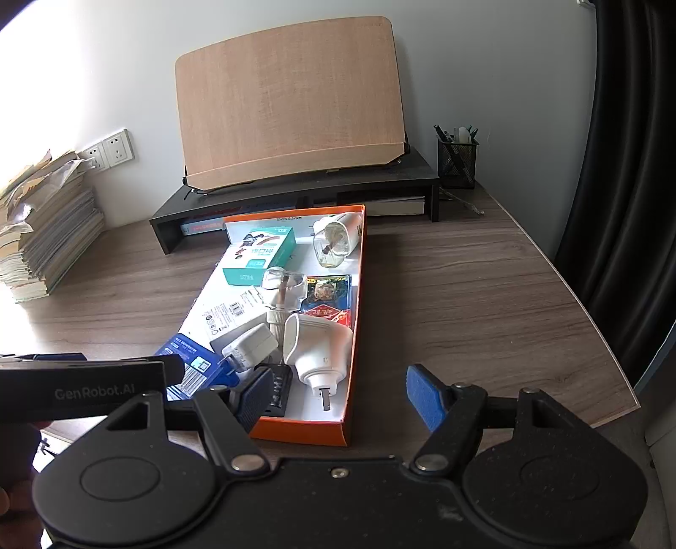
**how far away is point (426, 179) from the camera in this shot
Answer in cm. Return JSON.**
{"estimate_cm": 44}

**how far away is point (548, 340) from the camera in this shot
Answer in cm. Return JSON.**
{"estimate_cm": 28}

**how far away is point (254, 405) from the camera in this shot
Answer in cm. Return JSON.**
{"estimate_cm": 10}

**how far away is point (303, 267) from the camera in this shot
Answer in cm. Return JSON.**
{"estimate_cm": 42}

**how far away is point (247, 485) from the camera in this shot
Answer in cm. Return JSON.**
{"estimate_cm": 5}

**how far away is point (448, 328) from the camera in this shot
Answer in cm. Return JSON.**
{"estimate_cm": 32}

